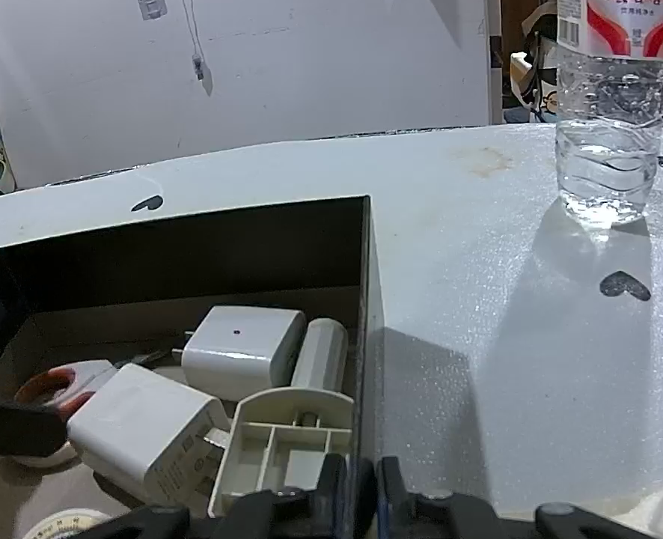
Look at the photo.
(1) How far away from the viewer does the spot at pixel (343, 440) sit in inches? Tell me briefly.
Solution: About 7.0 in from the camera.
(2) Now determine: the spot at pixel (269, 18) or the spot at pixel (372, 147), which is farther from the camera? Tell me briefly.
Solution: Probably the spot at pixel (269, 18).
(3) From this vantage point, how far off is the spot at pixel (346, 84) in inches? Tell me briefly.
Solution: Around 42.3 in.
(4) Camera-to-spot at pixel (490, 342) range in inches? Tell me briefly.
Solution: That's 9.4 in.
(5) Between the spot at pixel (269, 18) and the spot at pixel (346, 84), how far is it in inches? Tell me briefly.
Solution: Estimated: 8.1 in.
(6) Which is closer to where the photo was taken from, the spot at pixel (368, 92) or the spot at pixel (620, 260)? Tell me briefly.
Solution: the spot at pixel (620, 260)
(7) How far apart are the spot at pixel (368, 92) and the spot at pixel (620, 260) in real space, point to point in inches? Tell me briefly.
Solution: Approximately 34.6 in.
